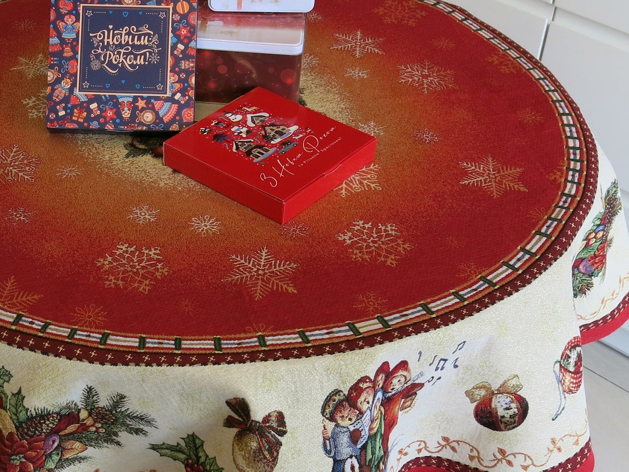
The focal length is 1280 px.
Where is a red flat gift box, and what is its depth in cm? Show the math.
Pixel: (269, 153)
Opposite edges: (163, 148), (371, 157)
Size in the image = √((371 − 163)² + (157 − 148)²) = 208 px
True size ≈ 30.3 cm
Depth = focal length × true size / size in the image = 1280 × 30.3 / 208 = 186.5 cm
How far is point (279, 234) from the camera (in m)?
1.787
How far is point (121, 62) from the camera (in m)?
1.899
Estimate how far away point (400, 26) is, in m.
2.274
